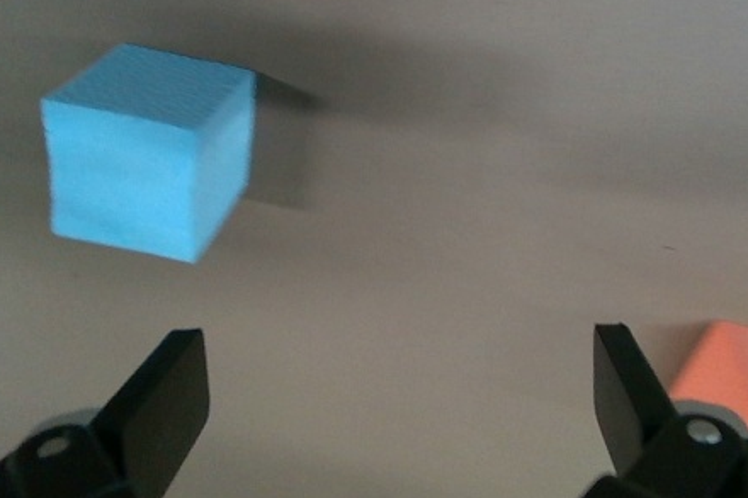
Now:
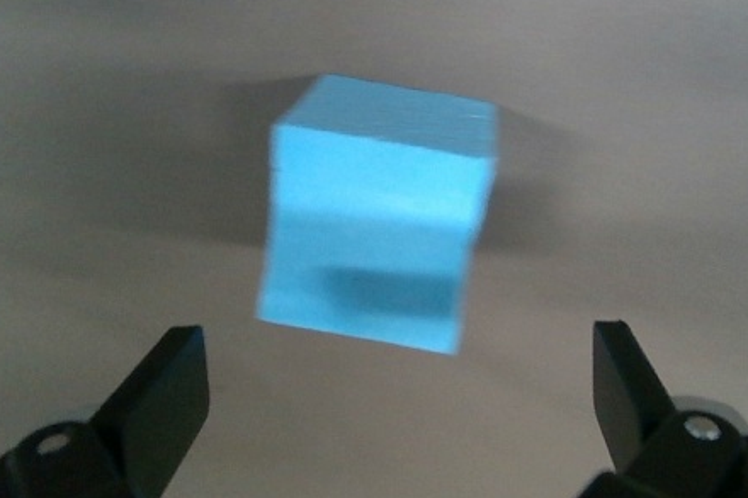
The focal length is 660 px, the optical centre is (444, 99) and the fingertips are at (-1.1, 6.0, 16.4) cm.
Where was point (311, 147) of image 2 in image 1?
[68, 121]
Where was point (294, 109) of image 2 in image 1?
[68, 82]
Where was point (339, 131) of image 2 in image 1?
[87, 105]
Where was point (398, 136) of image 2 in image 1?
[134, 109]
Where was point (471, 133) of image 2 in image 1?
[206, 104]
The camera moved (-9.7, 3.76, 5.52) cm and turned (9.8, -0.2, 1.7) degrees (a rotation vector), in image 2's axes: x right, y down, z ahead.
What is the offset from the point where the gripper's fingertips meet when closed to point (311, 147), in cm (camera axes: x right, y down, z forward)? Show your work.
In image 1: (68, 121)
Lens distortion: small
With the camera's turn undone = (68, 121) rotated by (-9.8, 0.2, -1.7) degrees = (65, 247)
Shift in x = 65 − 311 = -246 px
Pixels from centre = 65 − 444 = -379 px
Depth = (focal length × move right − pixels from centre × move ahead) / shift = (660 × (-9.7) − (-379) × 5.52) / (-246) = (-6402 − (-2092.08)) / (-246) = -4309.92 / (-246) = 17.5 cm
Right of the camera = (x − centre x) × depth / focal length = (311 − 444) × 17.5 / 660 = -3.5 cm
Down from the camera = (y − centre y) × depth / focal length = (147 − 99) × 17.5 / 660 = 1.3 cm
From the fingertips = (right, down, depth) − fingertips = (-3.5, 1.3, 17.5) − (-1.1, 6.0, 16.4) = (-2.4, -4.7, 1.1) cm
Between the fingers? no
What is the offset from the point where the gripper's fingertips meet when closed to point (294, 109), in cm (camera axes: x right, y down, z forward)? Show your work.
In image 1: (68, 82)
Lens distortion: small
With the camera's turn undone = (68, 82) rotated by (-9.8, 0.2, -1.7) degrees = (68, 207)
Shift in x = 68 − 294 = -226 px
Pixels from centre = 68 − 444 = -376 px
Depth = (focal length × move right − pixels from centre × move ahead) / shift = (660 × (-9.7) − (-376) × 5.52) / (-226) = (-6402 − (-2075.52)) / (-226) = -4326.48 / (-226) = 19.1 cm
Right of the camera = (x − centre x) × depth / focal length = (294 − 444) × 19.1 / 660 = -4.3 cm
Down from the camera = (y − centre y) × depth / focal length = (109 − 99) × 19.1 / 660 = 0.3 cm
From the fingertips = (right, down, depth) − fingertips = (-4.3, 0.3, 19.1) − (-1.1, 6.0, 16.4) = (-3.2, -5.7, 2.7) cm
Between the fingers? no
